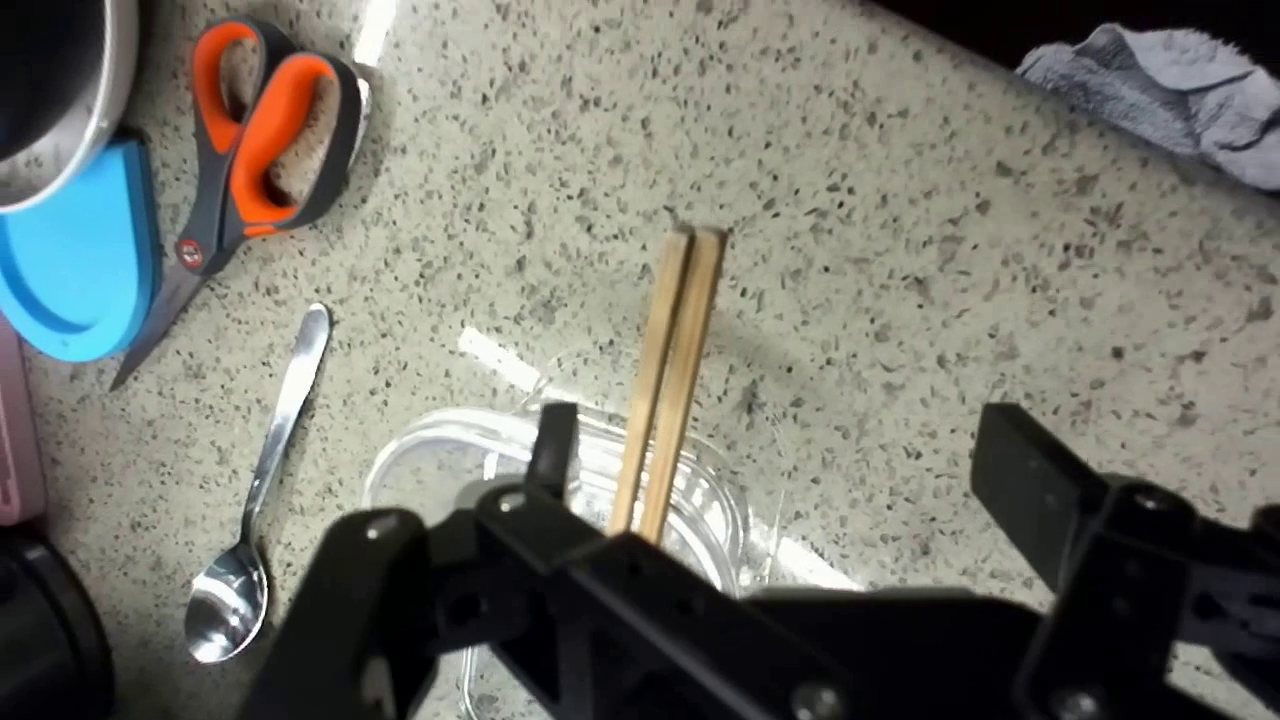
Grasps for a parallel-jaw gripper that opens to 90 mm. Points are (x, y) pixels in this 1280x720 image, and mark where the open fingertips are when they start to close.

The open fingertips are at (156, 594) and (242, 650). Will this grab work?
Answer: No

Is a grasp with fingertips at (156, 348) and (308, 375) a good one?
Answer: No

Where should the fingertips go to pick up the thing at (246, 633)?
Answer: [[183, 540], [307, 645]]

